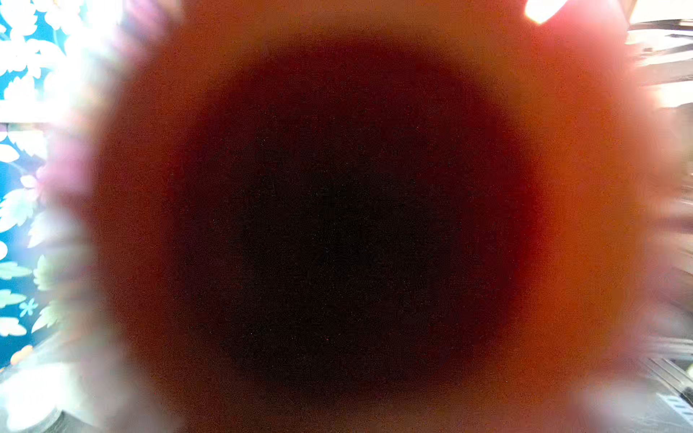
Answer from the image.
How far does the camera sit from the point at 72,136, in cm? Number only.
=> 7.6
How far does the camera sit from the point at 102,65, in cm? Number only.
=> 7.6
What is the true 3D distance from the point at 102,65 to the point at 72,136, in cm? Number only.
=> 2.3
